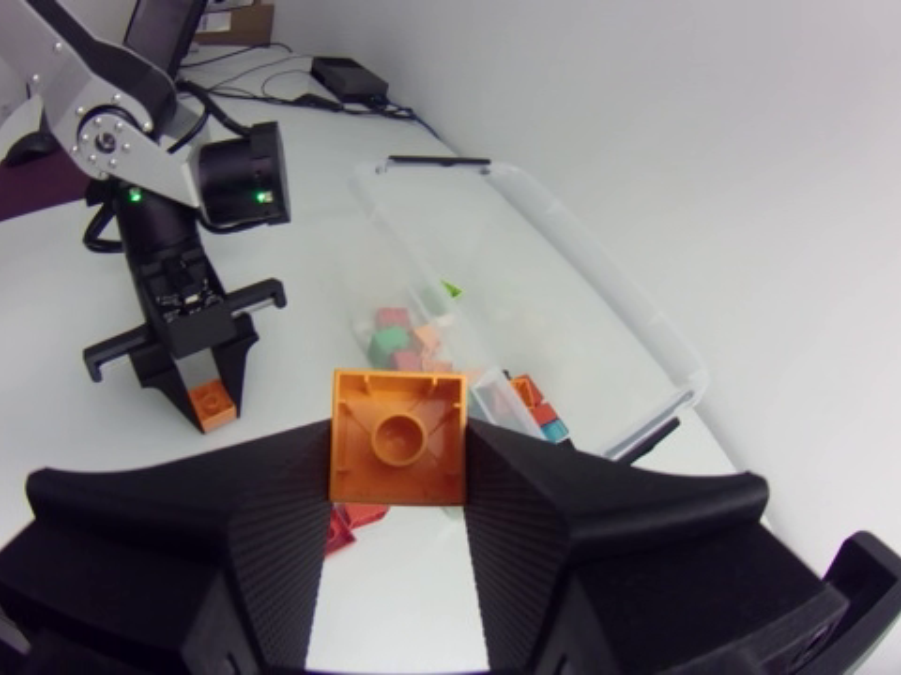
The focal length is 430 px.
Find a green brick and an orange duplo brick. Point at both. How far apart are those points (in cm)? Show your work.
Green brick: pixel (389, 340), depth ≈ 35.9 cm
Orange duplo brick: pixel (397, 462), depth ≈ 9.5 cm
Gap across the image ≈ 1.7 cm
Depth gap = 35.9 - 9.5 = 26.4 cm
Distance = √(gap across the image² + depth gap²) = √(1.7² + 26.4²) = 26.5 cm
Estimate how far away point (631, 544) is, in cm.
4.1
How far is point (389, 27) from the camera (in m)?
0.936
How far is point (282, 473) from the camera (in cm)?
6.3
